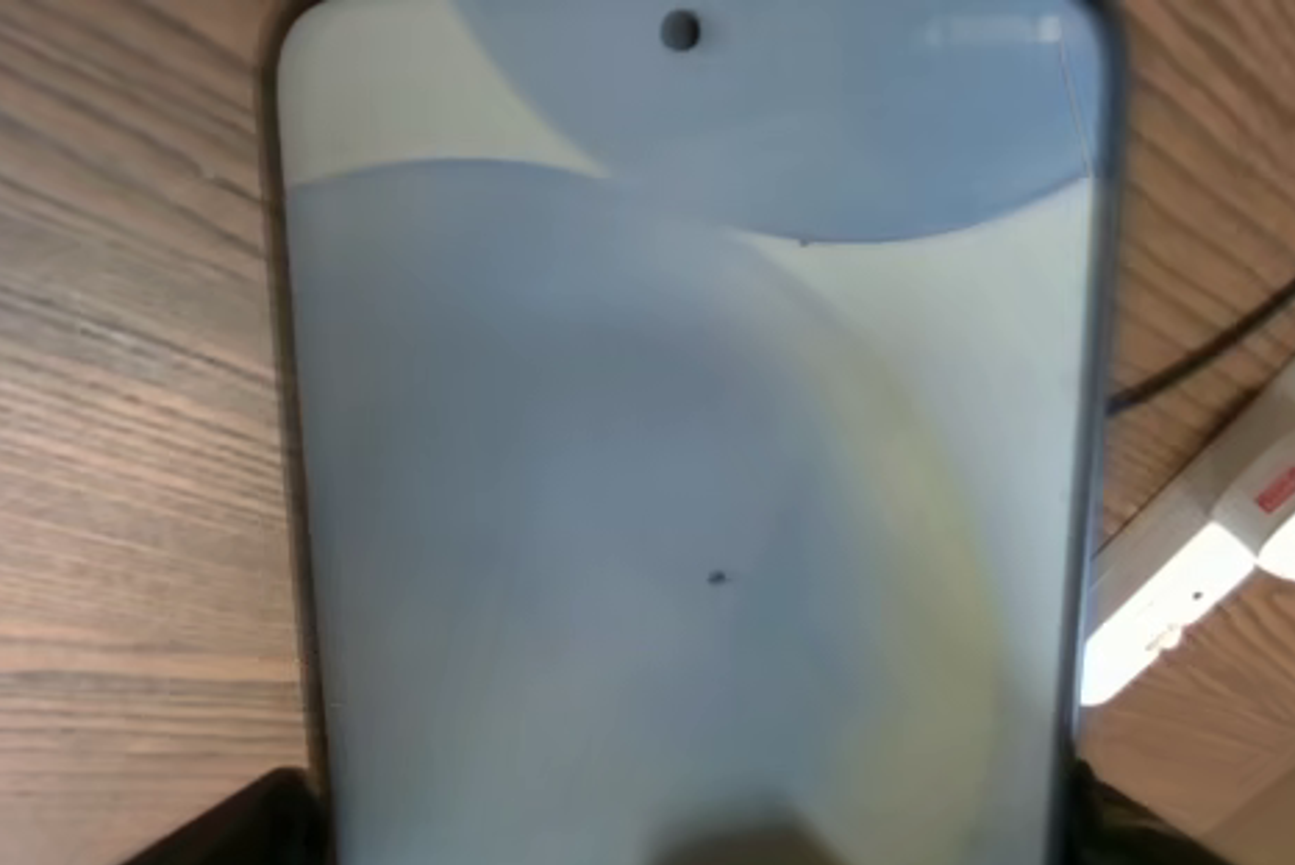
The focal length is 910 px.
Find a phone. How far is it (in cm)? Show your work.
Location: (707, 248)
Opposite edges: (307, 500), (1090, 500)
Size in pixels = 1090 - 307 = 783 px
Physical size: about 7.0 cm
Depth = focal length * physical size / size in pixels = 910 * 7.0 / 783 = 8.1 cm
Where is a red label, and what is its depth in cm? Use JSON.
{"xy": [1293, 477], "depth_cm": 30.7}
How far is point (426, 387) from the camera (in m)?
0.079
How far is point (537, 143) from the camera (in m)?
0.074
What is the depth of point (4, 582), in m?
0.216
